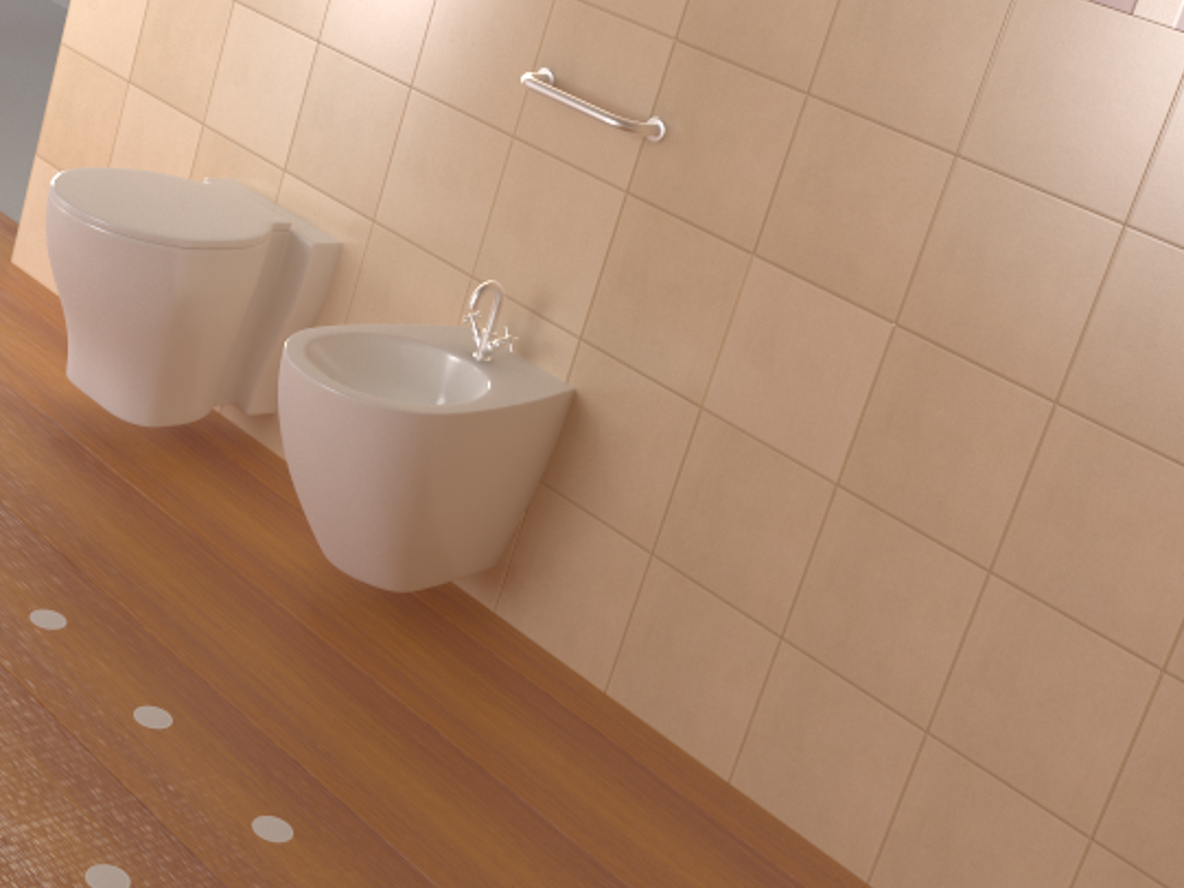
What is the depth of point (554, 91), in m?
3.22
